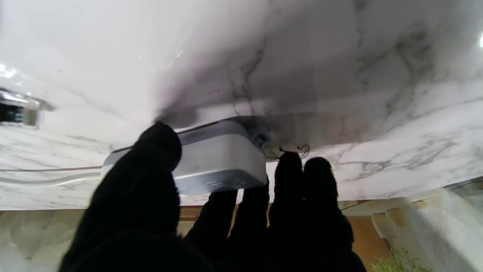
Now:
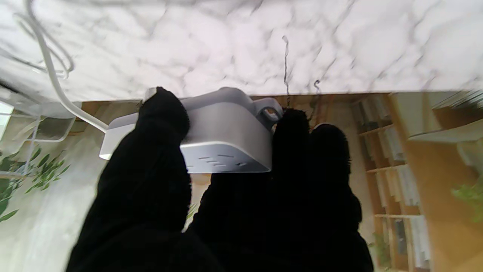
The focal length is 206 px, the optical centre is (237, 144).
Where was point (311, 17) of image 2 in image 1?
hidden
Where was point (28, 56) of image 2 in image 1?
out of view
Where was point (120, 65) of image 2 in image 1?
[38, 198]
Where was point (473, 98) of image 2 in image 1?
hidden
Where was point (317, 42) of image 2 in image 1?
hidden
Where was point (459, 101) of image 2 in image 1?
hidden
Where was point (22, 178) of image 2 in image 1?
out of view
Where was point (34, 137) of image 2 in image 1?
out of view
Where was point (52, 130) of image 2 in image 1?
out of view
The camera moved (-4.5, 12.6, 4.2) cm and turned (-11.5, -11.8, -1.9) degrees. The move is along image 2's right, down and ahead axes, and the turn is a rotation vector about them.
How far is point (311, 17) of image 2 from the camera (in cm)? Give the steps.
Same point in image 1: hidden, so can't triangulate
Depth by eye ≈ 20.7 cm
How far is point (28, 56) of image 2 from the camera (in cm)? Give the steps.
Same point in image 1: out of view, so can't triangulate
Depth by eye ≈ 30.6 cm
